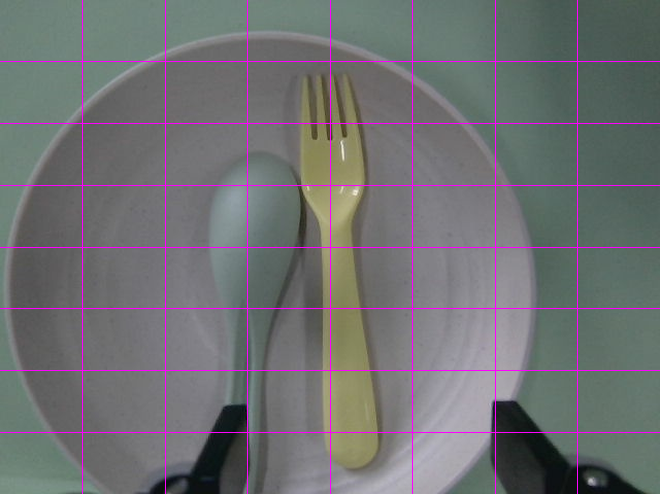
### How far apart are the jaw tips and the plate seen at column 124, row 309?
~113 millimetres

